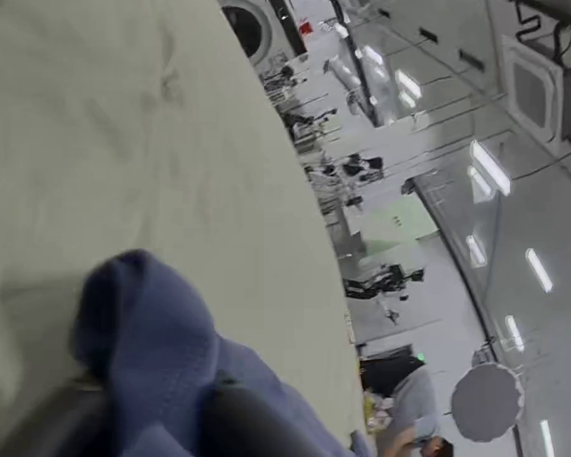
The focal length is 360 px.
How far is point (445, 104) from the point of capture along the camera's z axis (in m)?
7.537

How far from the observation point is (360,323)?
519.2 centimetres

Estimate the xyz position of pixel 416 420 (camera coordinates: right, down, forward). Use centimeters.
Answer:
(106.7, 137.6, 236.7)

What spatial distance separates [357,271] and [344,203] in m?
1.083

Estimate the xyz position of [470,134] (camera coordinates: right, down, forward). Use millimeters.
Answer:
(4347, -1973, 7461)

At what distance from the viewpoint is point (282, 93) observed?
852.3 centimetres

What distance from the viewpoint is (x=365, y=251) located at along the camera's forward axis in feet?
18.891

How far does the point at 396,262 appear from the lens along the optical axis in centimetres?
548.5

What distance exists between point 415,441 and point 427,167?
6629 millimetres

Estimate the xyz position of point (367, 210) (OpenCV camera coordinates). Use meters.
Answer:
(1.478, -0.296, 6.398)

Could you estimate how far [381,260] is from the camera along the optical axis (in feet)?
18.168

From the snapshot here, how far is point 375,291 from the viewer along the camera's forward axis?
4806 mm

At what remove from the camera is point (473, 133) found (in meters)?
7.458

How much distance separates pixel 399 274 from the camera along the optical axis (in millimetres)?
4772

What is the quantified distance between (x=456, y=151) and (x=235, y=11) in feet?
23.838
